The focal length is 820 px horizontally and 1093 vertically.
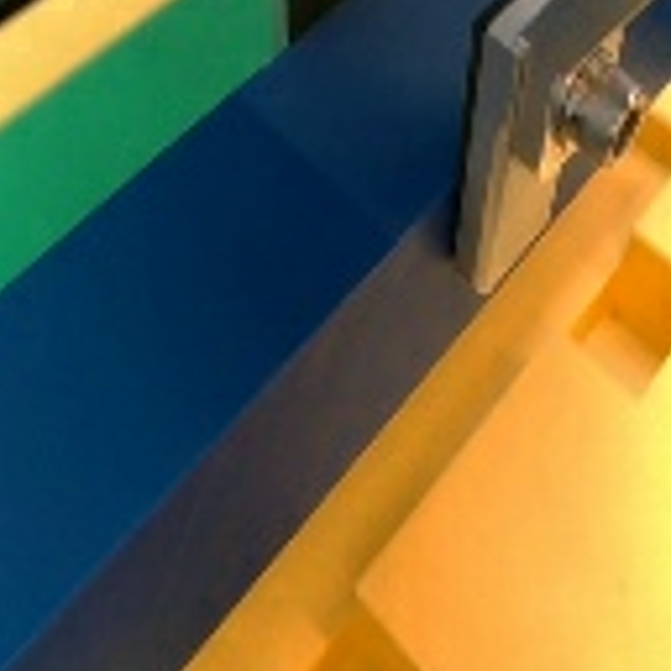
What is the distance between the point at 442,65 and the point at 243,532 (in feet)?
0.216

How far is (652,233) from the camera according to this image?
0.209m

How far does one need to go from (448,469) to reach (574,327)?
0.054 m

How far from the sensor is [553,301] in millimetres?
211

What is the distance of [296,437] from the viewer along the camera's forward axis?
121mm

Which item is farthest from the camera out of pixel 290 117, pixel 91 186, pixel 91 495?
pixel 91 186

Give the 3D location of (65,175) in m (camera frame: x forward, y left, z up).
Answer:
(0.182, 0.060, 0.027)

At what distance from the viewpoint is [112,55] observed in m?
0.200

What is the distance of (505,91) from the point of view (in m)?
0.104

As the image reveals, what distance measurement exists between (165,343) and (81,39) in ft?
0.521

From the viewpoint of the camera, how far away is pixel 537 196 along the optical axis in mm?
128

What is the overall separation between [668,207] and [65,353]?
16.3 cm

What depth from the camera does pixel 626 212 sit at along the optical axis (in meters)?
0.225

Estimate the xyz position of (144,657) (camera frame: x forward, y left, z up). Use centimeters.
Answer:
(11.6, 2.7, -3.4)

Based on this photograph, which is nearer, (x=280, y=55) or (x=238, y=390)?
(x=238, y=390)

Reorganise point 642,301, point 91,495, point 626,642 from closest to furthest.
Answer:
point 91,495 → point 626,642 → point 642,301

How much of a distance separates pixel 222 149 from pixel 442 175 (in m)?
0.034

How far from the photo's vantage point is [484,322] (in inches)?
8.20

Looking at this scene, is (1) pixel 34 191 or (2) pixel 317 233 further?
(1) pixel 34 191

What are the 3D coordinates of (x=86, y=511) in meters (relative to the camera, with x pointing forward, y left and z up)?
(0.099, 0.030, -0.016)

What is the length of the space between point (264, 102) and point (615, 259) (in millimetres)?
122

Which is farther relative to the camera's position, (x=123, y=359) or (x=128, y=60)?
(x=128, y=60)

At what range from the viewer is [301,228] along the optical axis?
4.74 inches
